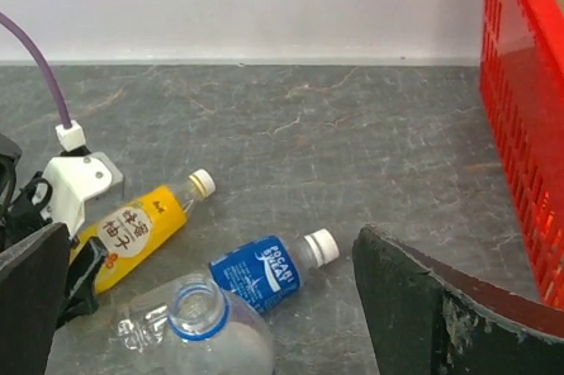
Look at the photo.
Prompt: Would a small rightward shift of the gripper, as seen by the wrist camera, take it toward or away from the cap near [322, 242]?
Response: toward

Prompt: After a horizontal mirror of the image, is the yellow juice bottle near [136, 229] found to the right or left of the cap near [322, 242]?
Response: right

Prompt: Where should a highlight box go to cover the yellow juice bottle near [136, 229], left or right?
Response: left

